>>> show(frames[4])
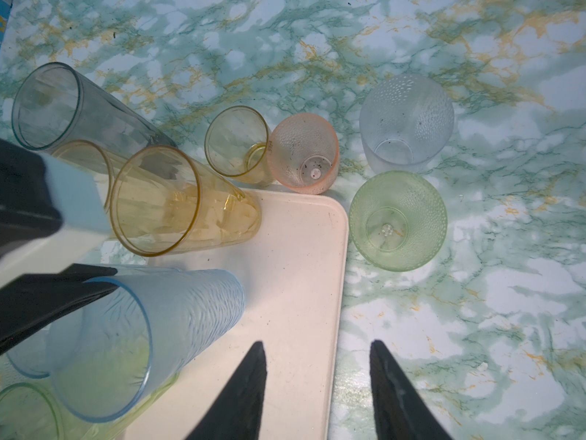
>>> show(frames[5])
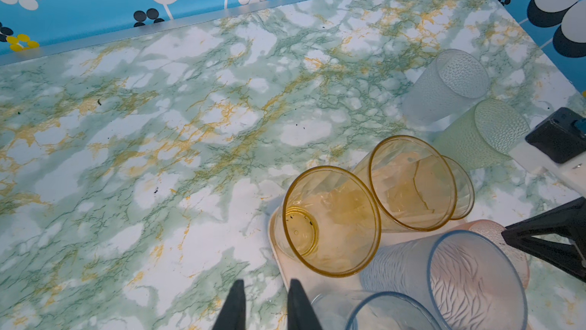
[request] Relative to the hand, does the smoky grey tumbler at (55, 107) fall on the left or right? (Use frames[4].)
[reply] left
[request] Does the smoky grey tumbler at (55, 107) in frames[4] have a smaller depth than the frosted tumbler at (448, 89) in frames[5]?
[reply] yes
